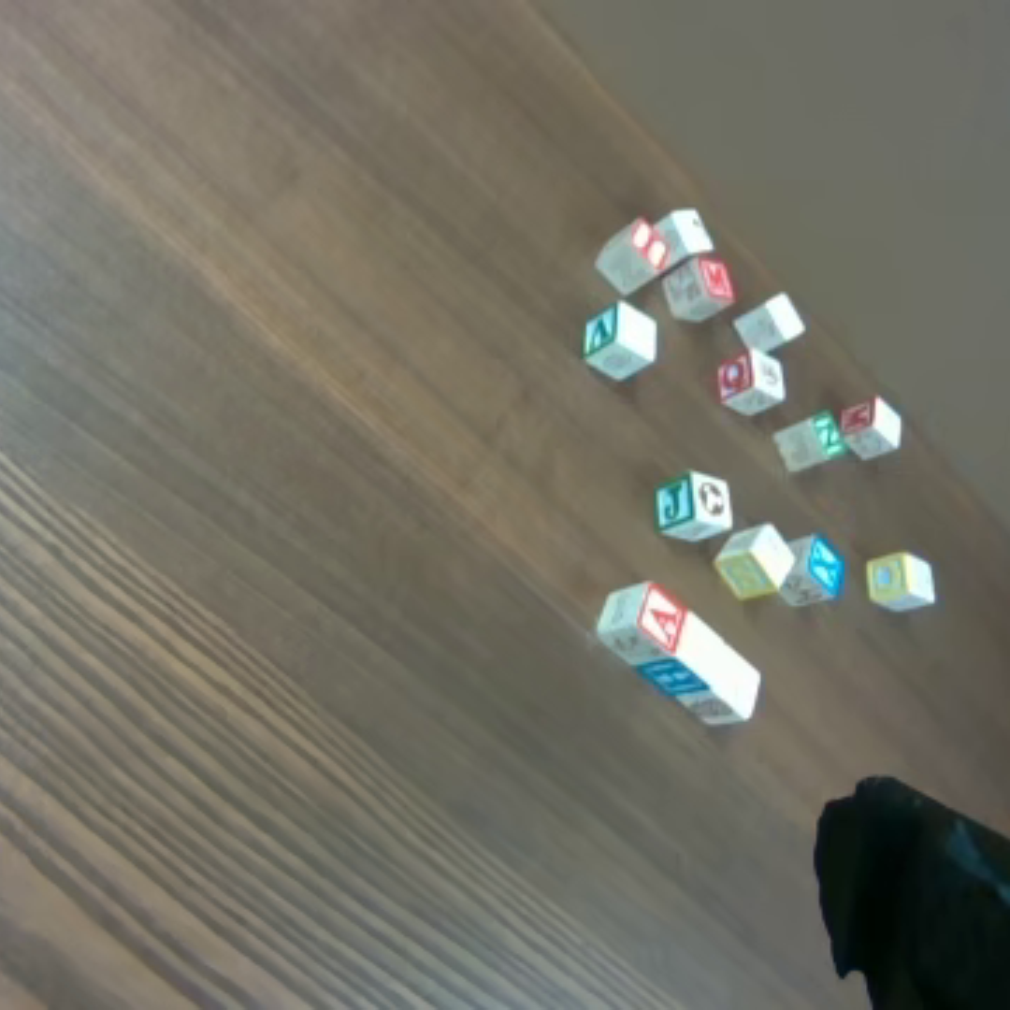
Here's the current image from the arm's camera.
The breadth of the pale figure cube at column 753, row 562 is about 41mm.
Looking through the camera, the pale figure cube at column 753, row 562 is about 529mm away.
